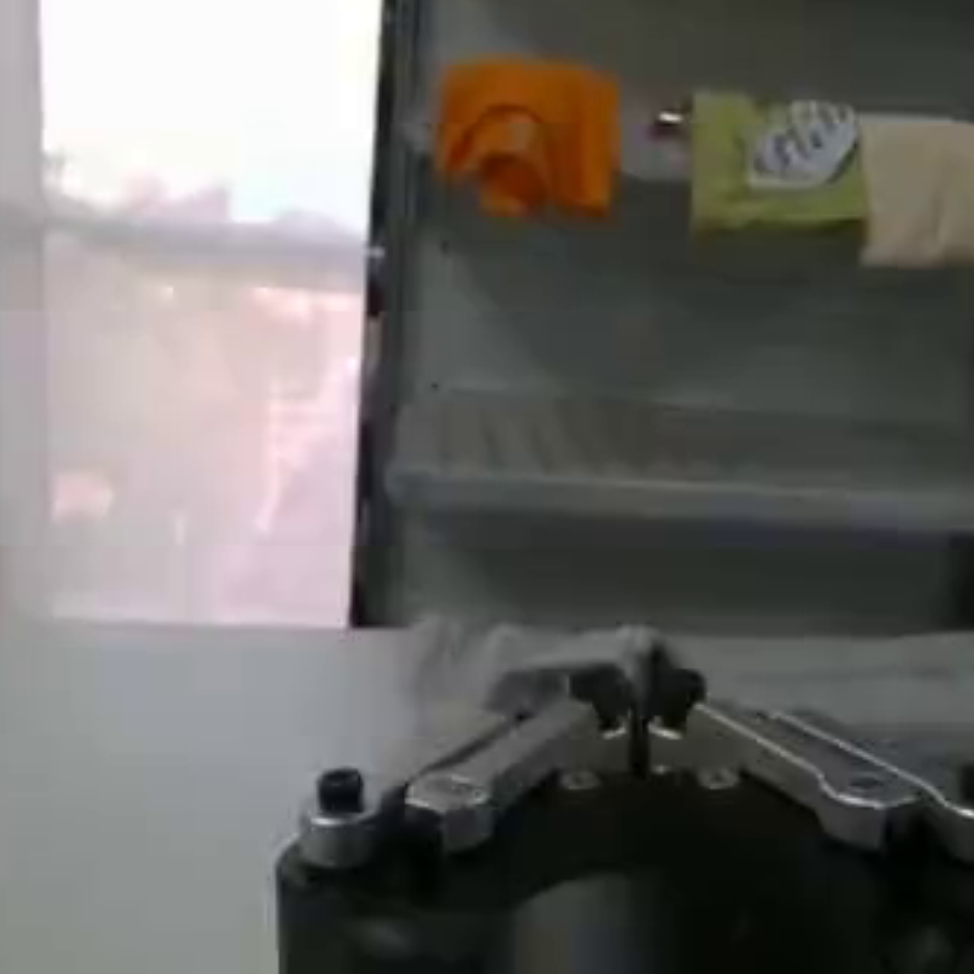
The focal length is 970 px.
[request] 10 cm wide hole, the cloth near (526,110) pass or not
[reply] Nope.
